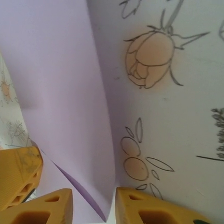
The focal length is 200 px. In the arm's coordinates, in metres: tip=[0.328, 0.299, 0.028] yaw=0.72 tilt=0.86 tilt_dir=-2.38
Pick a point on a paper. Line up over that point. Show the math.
Paper: at (57, 93)
Going straight down, the gripper lands at: (111, 186)
Offset right in the image: about -0.041 m
Offset up in the image: about 0.037 m
Image right, in the arm's axes = (cos(yaw), sin(yaw)) = (cos(0.72), sin(0.72)) = (0.752, 0.659)
Image up, in the arm's axes = (-sin(yaw), cos(yaw)) = (-0.659, 0.752)
Move = offset right * image right + offset up * image up = -0.041 * (0.752, 0.659) + 0.037 * (-0.659, 0.752) = (-0.055, 0.001) m
New position = tip + move = (0.328, 0.299) + (-0.055, 0.001) = (0.273, 0.300) m
Distance to move = sqrt((-0.055)^2 + 0.001^2) = 0.055 m
Lined up already (within 0.02 m)? 0.055 >= 0.02, so no
